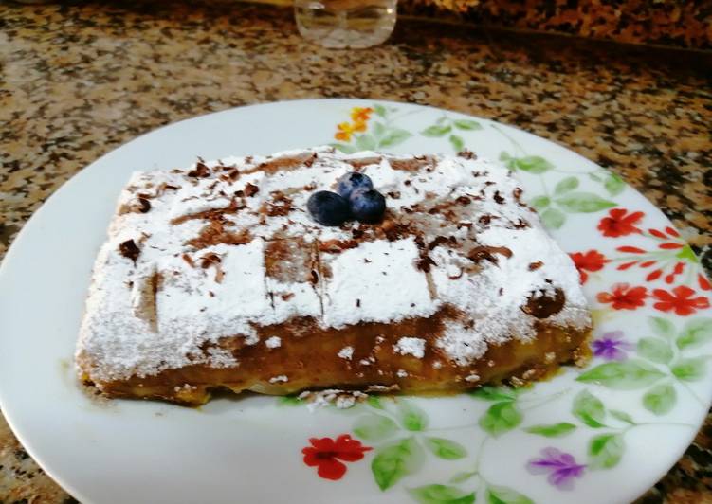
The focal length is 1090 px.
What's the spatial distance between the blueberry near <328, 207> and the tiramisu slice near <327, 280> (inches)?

1.2 in

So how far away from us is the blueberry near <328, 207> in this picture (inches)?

15.4 in

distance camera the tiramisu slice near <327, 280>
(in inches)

14.7 in

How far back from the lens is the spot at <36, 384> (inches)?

14.0 in

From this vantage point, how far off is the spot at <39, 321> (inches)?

14.8 in

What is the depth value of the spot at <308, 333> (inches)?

14.4 in

